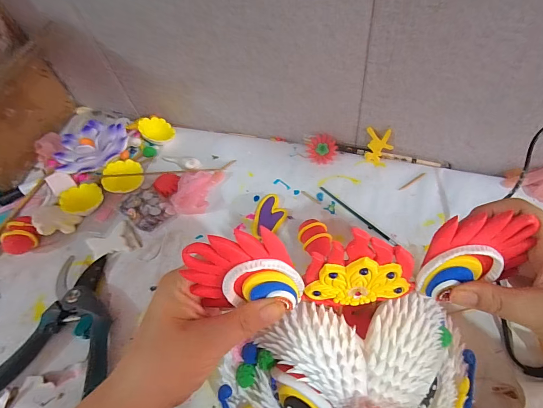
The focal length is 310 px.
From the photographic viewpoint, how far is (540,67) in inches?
12.34

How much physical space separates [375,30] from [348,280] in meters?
0.290

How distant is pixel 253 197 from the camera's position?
18.98 inches

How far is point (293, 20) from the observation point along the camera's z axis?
37.2cm

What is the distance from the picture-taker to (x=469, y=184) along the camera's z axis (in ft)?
1.436

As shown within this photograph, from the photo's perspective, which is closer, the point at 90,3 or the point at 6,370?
the point at 6,370

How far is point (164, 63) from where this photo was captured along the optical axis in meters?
0.486

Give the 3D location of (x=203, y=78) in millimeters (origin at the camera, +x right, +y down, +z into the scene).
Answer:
(-99, -187, 484)

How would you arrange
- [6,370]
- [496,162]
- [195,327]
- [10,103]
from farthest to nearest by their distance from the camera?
[10,103], [496,162], [6,370], [195,327]

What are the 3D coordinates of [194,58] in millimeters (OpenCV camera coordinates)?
(-108, -207, 464)

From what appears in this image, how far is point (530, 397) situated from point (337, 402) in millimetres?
215

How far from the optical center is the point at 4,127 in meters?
0.514

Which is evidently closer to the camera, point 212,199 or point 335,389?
point 335,389

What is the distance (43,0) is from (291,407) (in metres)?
0.588

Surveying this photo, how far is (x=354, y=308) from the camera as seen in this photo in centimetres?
26.5

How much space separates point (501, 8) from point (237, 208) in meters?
0.386

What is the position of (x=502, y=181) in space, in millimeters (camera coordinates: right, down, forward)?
(339, -34, 428)

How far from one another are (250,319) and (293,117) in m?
0.358

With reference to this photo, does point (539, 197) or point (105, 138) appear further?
point (105, 138)

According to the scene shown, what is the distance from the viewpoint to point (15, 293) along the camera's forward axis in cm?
43.8

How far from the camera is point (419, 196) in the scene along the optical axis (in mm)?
443

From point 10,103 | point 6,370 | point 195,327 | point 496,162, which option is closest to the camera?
point 195,327

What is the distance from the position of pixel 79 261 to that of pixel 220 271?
33.4 cm
